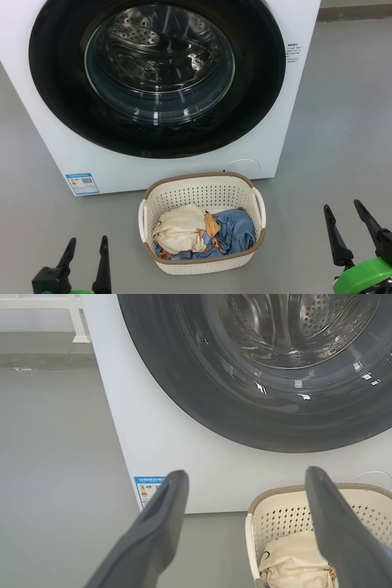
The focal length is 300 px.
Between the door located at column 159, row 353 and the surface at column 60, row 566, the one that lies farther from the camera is the surface at column 60, row 566.
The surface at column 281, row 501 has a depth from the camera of 20.5 inches.
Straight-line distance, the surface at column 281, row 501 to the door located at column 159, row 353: 12.7 inches.
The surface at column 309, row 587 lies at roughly 17.0 inches from the camera.
